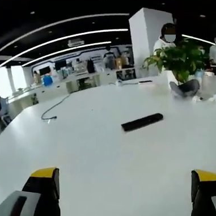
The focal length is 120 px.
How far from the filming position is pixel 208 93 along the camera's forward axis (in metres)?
0.444

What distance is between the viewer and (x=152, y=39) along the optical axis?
274.2cm

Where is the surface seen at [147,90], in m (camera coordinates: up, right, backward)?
(0.116, 0.253, -0.747)

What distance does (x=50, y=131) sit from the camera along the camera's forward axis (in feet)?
1.528

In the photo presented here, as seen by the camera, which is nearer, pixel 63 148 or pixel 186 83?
pixel 63 148

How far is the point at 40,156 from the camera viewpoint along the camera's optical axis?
1.027 ft

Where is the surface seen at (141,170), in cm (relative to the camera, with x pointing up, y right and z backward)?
(-13.0, 6.6, -21.8)

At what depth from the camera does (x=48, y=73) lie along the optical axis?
472.1cm

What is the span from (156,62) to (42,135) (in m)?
0.690

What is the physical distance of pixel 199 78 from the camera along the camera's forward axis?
506 mm

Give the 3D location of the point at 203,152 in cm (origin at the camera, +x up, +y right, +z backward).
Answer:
(-10.7, 22.0, -20.2)

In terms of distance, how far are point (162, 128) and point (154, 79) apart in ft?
2.716

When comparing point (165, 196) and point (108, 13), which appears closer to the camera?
point (165, 196)

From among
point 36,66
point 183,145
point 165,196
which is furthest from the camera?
point 36,66

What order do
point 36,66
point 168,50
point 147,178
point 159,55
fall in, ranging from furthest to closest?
point 36,66
point 159,55
point 168,50
point 147,178

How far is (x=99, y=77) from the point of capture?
9.696ft

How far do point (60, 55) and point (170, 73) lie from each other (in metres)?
5.638

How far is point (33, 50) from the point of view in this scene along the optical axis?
439.7 cm

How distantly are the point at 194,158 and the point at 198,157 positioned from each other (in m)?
0.011

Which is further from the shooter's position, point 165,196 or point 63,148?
point 63,148

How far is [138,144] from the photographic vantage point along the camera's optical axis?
29.9 centimetres

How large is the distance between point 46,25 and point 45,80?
1856 mm

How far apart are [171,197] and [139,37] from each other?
12.458 feet
